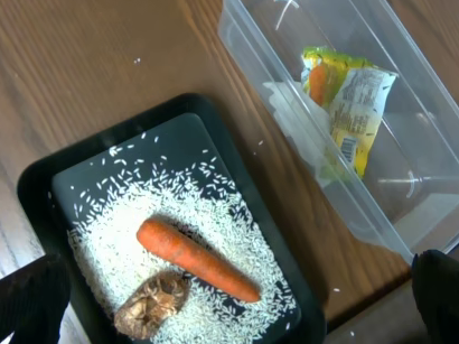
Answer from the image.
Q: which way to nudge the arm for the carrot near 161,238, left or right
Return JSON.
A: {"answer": "left"}
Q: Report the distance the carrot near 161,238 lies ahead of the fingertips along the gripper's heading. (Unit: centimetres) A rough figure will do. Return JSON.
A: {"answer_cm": 19}
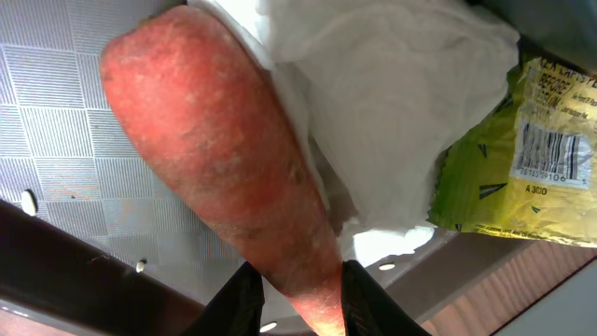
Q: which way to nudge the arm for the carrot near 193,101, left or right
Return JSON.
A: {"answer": "left"}
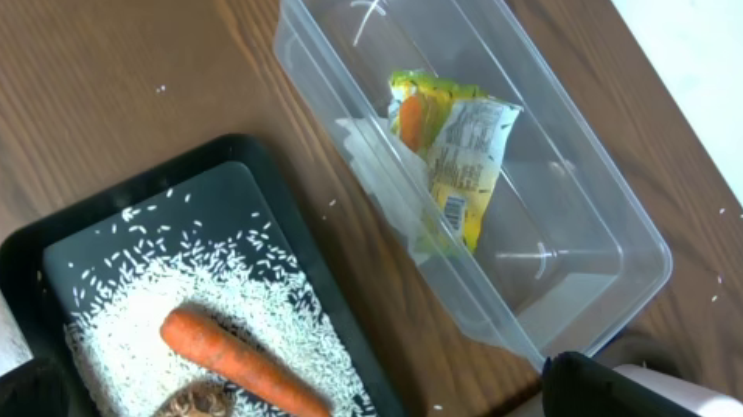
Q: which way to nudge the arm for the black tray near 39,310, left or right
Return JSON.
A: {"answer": "left"}
